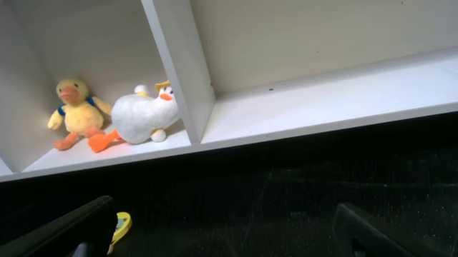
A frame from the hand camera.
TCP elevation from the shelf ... 83 millimeters
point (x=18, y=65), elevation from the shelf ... 151 millimeters
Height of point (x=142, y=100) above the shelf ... 63 millimeters
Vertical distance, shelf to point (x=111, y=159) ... 0 millimeters
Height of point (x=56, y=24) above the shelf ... 200 millimeters
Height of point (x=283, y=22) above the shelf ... 108 millimeters
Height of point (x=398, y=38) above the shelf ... 36 millimeters
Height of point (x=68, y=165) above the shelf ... 0 millimeters
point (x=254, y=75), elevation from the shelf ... 21 millimeters
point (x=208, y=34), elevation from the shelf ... 118 millimeters
